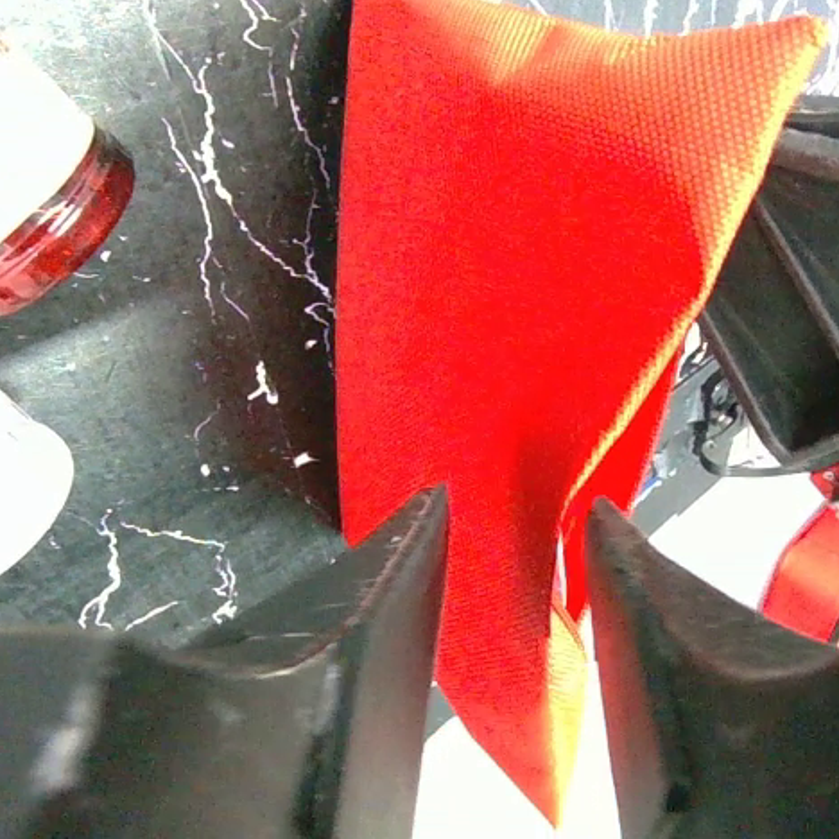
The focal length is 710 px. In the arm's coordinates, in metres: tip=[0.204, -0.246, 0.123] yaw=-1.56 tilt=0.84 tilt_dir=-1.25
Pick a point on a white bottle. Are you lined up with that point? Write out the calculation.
White bottle: pixel (15, 461)
Where the gripper would land if lowered straight down: (258, 330)
Offset right in the image ~ -0.071 m
Offset up in the image ~ 0.015 m, after correcting for the viewing angle (in raw pixels, the point is below the landing spot)
Image right, in the arm's axes = (cos(yaw), sin(yaw)) = (cos(-1.56), sin(-1.56)) = (0.011, -1.000)
Image up, in the arm's axes = (-sin(yaw), cos(yaw)) = (1.000, 0.011)
Move = offset right * image right + offset up * image up = -0.071 * (0.011, -1.000) + 0.015 * (1.000, 0.011) = (0.014, 0.071) m
Target = tip + move = (0.204, -0.246) + (0.014, 0.071) = (0.218, -0.175) m
Length of the move = sqrt(0.014**2 + 0.071**2) = 0.072 m
Lined up (within 0.02 m)? 0.072 >= 0.02, so no
